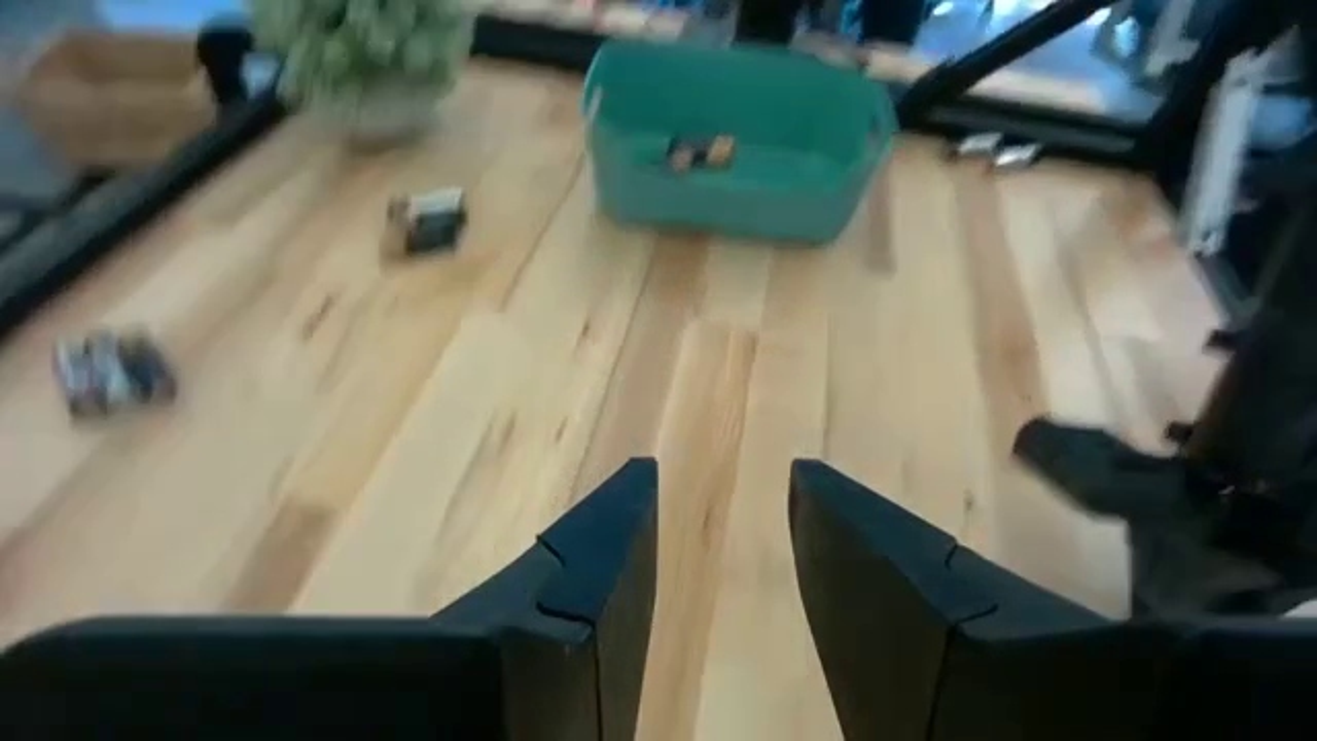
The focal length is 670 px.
### From this photo, how wide is the teal bin, in m?
0.190 m.

### From where this photo was taken, how far away is the teal bin, in m?
0.525 m.

